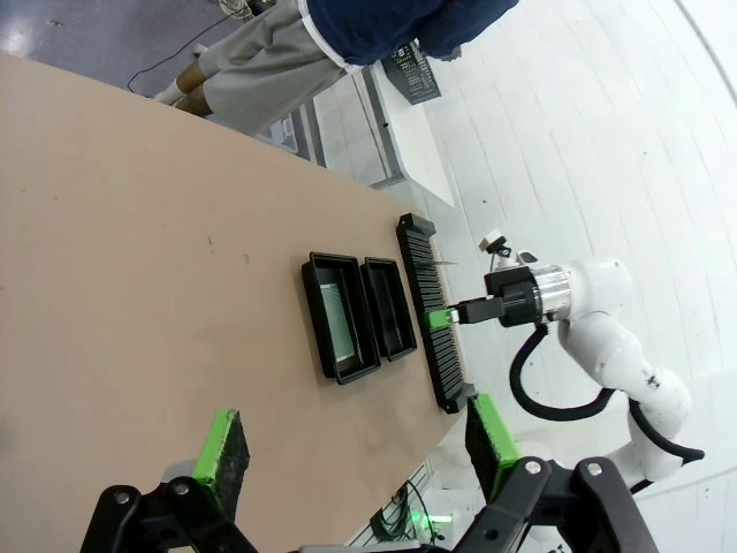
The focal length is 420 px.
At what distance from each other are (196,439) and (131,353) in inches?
4.06

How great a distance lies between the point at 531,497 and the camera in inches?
3.21

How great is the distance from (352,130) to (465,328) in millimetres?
1367

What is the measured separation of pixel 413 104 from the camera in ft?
5.19

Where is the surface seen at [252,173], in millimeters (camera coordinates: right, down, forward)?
(-157, -149, 544)

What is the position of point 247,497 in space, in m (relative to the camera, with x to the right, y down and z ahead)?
(-0.125, 0.224, 0.383)

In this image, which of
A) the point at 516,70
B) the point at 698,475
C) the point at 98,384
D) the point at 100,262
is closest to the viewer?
the point at 98,384

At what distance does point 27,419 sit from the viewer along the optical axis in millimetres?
217

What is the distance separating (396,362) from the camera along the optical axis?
0.78m

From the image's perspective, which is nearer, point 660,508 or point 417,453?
point 417,453

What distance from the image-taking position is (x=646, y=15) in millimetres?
1608

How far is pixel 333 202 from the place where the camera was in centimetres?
72.8

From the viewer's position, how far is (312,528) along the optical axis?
44.9 cm

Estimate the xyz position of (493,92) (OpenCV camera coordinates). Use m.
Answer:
(0.687, -1.031, 2.035)

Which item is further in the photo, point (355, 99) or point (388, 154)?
point (355, 99)

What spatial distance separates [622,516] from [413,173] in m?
1.28

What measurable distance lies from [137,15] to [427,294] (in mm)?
1850

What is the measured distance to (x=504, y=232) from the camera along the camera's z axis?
1994mm

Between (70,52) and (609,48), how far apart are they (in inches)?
100.46

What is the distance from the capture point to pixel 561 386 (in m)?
1.85

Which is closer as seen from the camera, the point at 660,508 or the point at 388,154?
the point at 388,154

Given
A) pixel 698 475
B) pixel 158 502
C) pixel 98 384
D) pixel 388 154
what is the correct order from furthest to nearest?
pixel 698 475 → pixel 388 154 → pixel 98 384 → pixel 158 502

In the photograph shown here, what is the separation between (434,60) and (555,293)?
2099 millimetres
